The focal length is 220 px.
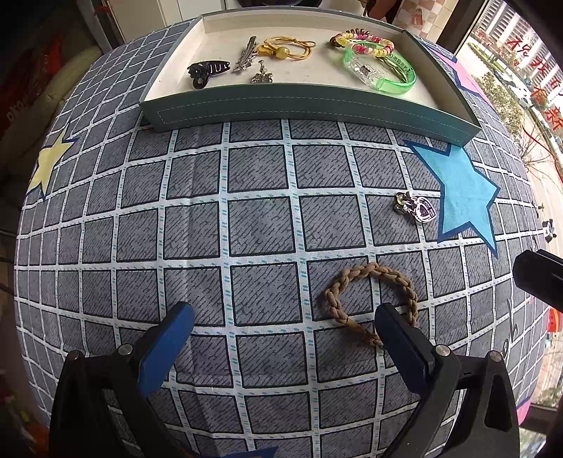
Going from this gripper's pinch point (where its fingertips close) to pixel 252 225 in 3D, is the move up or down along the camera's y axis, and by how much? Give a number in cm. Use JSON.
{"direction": "up", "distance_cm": 4.4}

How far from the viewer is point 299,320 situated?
0.114 meters

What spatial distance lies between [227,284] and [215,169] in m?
0.074

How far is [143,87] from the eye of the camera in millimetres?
156

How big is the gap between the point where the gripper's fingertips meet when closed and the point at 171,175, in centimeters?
11.1

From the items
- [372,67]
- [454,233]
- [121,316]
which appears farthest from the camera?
[372,67]

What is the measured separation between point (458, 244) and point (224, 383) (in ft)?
0.622

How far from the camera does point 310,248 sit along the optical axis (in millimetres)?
123

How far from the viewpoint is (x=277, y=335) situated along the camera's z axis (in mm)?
112

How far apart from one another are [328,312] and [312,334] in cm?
1.5

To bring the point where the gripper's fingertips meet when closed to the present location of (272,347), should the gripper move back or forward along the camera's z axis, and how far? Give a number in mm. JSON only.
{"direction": "back", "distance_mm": 20}

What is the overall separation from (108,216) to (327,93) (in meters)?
0.178

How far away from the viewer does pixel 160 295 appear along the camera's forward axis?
114 mm

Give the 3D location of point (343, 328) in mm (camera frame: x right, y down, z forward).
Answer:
(34, 50, 114)

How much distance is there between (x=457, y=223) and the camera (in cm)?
13.2

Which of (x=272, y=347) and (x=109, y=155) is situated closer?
(x=272, y=347)

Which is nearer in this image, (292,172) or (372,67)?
(292,172)

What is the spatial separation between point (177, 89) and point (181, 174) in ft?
0.331

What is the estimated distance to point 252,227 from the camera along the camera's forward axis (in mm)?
125

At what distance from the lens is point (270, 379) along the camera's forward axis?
10.6 cm

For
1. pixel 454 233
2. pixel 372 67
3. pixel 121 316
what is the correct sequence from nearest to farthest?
1. pixel 121 316
2. pixel 454 233
3. pixel 372 67

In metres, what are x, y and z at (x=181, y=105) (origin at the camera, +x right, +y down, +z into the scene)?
(-0.070, -0.093, 0.116)

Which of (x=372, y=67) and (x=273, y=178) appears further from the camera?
(x=372, y=67)

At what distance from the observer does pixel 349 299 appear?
0.118 meters

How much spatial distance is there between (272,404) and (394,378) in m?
0.079

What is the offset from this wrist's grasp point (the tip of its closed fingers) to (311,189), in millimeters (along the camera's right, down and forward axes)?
(17, -67, 1)

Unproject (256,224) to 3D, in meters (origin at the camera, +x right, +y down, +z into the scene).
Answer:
(-0.016, -0.009, 0.126)
